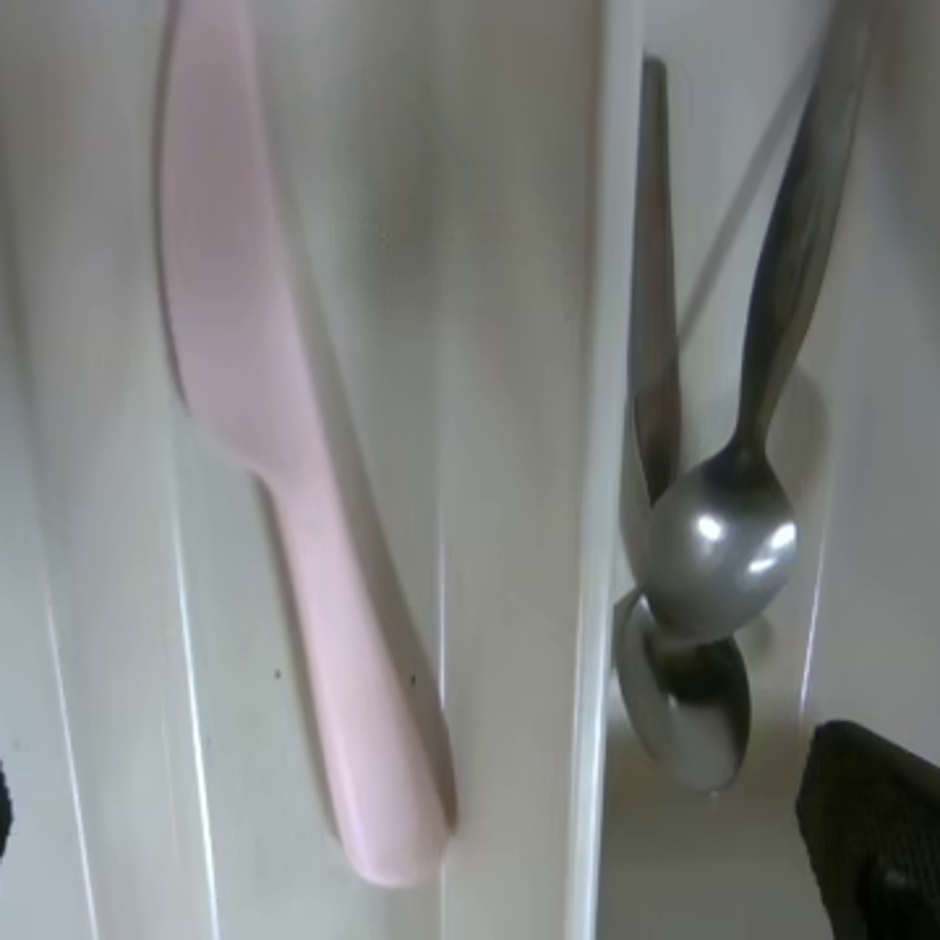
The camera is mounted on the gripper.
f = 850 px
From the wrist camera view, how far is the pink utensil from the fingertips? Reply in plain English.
The gap from the gripper tips to the pink utensil is around 8.7 cm.
